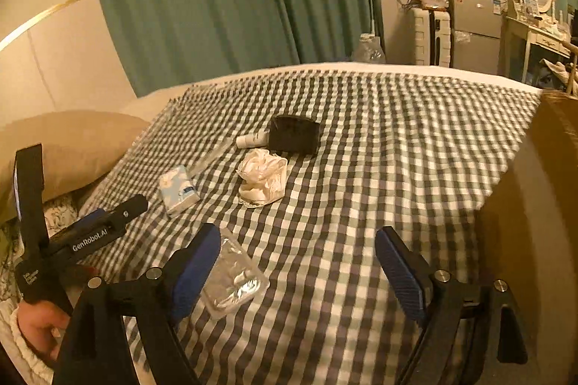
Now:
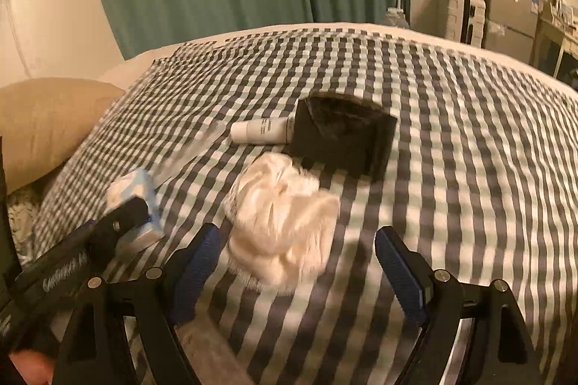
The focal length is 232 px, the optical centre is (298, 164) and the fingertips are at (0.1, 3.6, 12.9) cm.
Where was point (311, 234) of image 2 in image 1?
[275, 174]
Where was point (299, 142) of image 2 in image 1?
[272, 142]
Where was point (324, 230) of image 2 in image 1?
[281, 172]
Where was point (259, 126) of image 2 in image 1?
[252, 137]
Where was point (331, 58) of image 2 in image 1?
[295, 93]
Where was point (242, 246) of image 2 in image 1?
[245, 188]
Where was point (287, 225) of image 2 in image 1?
[264, 171]
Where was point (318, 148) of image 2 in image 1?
[282, 143]
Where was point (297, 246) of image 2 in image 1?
[269, 181]
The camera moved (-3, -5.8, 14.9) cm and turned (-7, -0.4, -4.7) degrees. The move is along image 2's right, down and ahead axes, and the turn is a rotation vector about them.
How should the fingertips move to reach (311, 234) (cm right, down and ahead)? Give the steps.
In image 1: (275, 174)
Lens distortion: small
With the camera's turn undone = (275, 174) rotated by (7, 0.4, 4.7) degrees = (277, 144)
Disparity in y = 144 − 234 = -90 px
Pixels from centre = 144 − 164 = -20 px
Depth = (focal length × move down − pixels from centre × move ahead) ÷ disparity = (232 × (-5.8) − (-20) × 14.9) ÷ (-90) = (-1345.6 − (-298)) ÷ (-90) = -1047.6 ÷ (-90) = 11.6 cm
Right of the camera ≈ 0.6 cm
Down from the camera ≈ 3.7 cm
Offset = (right, down, depth) − fingertips = (0.6, 3.7, 11.6) − (0.1, 3.6, 12.9) = (0.5, 0.1, -1.3) cm
If I closed now, would that point be between the fingertips? yes
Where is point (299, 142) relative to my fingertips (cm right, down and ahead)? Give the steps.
In image 1: (272, 142)
Lens distortion: too large to triangulate
Depth by eye ≈ 16.7 cm
Right of the camera = (x − centre x) × depth ÷ focal length = (299 − 298) × 16.7 ÷ 232 = 0.1 cm
Down from the camera = (y − centre y) × depth ÷ focal length = (142 − 164) × 16.7 ÷ 232 = -1.6 cm
Offset = (right, down, depth) − fingertips = (0.1, -1.6, 16.7) − (0.1, 3.6, 12.9) = (0.0, -5.2, 3.8) cm
If I closed now, would that point be between the fingertips? no
